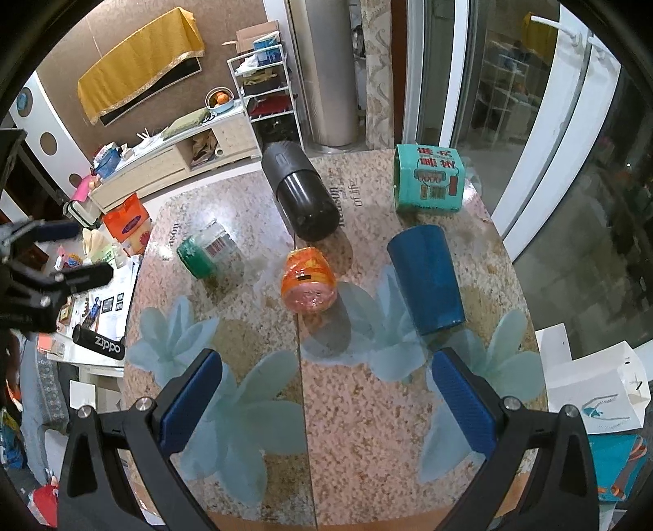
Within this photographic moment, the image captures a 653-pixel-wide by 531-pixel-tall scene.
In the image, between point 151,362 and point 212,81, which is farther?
point 212,81

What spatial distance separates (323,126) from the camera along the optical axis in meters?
1.459

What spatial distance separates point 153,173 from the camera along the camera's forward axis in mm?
1519

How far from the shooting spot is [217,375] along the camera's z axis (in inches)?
4.00

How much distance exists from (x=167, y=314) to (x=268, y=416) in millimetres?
226

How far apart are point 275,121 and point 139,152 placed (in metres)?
1.137

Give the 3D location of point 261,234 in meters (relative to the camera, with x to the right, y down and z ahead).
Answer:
(-0.105, -0.068, 0.379)

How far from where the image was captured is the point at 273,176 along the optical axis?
34.9cm

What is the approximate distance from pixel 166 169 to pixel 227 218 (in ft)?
5.679

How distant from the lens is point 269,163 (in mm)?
359

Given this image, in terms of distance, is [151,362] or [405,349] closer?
[405,349]

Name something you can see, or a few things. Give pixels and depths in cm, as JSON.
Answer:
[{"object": "black cylinder", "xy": [300, 192], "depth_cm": 32.0}, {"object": "orange jar", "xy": [308, 282], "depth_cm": 26.0}, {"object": "green-capped jar", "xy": [206, 253], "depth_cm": 31.6}, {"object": "blue cup", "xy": [427, 280], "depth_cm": 25.2}, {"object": "teal box", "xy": [429, 180], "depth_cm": 28.5}, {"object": "desk", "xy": [367, 429], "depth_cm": 24.2}]

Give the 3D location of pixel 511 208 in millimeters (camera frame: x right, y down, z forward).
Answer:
(605, -229, 644)

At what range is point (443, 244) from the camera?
0.261 m

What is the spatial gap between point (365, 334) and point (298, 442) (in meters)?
0.152

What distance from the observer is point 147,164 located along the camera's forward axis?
1.419m

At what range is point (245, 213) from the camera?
1.335 feet

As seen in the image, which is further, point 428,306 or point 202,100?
point 202,100
